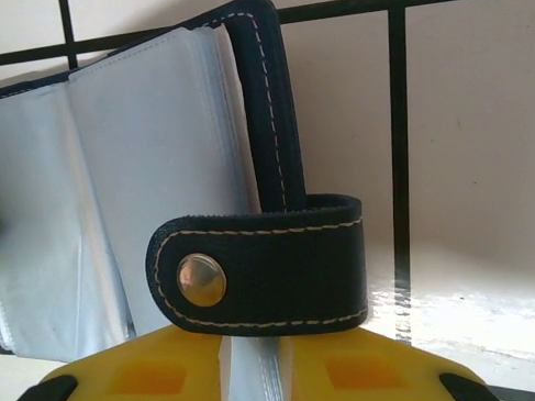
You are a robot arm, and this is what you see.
How far is the round metal snap from the fingertips, broken down into sideways, up-down and forward-back? Measured from the fingertips in the gripper frame, the round metal snap lies 0.9 cm left, 2.6 cm up and 1.4 cm back.
